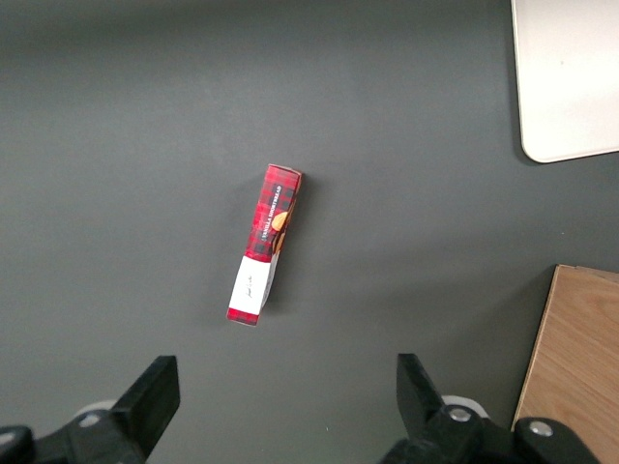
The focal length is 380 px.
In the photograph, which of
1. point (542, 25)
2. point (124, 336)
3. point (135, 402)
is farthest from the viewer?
point (124, 336)

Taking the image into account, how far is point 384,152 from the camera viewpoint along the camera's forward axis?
1.745 ft

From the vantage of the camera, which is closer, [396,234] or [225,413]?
[396,234]

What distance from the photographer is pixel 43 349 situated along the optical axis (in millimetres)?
589

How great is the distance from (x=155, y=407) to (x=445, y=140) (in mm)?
509

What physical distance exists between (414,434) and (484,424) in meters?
0.020

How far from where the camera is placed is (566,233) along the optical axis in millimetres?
550

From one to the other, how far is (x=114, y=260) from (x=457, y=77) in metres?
0.562

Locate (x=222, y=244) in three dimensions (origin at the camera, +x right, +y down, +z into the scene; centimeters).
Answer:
(-13.2, 1.0, 55.7)

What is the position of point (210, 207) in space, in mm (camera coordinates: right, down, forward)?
(-149, -43, 547)

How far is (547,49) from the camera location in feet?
1.662

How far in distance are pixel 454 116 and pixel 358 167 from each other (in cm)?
15.0

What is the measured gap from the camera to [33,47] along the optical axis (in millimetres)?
512

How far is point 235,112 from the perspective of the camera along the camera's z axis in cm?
52.4

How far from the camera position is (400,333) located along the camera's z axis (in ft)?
1.901

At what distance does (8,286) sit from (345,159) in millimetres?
539

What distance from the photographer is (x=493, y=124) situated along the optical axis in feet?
1.717

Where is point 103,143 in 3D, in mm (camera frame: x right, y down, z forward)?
(-299, -134, 535)

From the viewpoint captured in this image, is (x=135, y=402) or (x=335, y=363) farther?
(x=335, y=363)

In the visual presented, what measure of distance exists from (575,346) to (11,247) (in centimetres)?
81.6

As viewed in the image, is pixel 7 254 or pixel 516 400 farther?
pixel 516 400

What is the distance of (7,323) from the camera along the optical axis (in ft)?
1.874

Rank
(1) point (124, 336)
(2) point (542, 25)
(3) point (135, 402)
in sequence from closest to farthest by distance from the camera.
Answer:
(3) point (135, 402)
(2) point (542, 25)
(1) point (124, 336)
